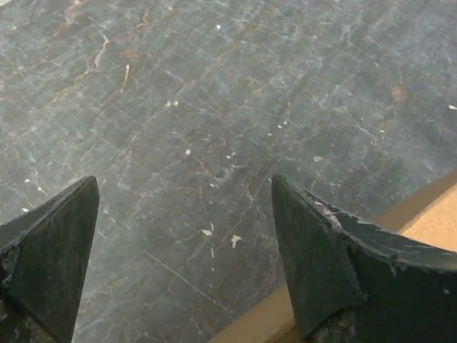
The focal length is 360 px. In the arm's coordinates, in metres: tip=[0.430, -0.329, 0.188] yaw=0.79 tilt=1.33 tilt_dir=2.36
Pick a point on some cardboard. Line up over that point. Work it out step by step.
Cardboard: pixel (434, 216)
Spot straight below the gripper: (177, 247)
Gap right in the picture ≈ 0.105 m
Gap up in the picture ≈ -0.014 m, after correcting for the viewing angle (in raw pixels, the point is above the landing spot)
Picture right, in the arm's axes = (cos(yaw), sin(yaw)) = (cos(0.79), sin(0.79)) = (0.704, 0.710)
Picture up, in the arm's axes = (-sin(yaw), cos(yaw)) = (-0.710, 0.704)
Move = gap right × picture right + gap up × picture up = 0.105 × (0.704, 0.710) + (-0.014) × (-0.710, 0.704) = (0.084, 0.065) m
Target = tip + move = (0.430, -0.329) + (0.084, 0.065) = (0.514, -0.264) m
Length of the move = √(0.084² + 0.065²) = 0.106 m
Lined up before moving (within 0.02 m)? 0.106 ≥ 0.02, so no
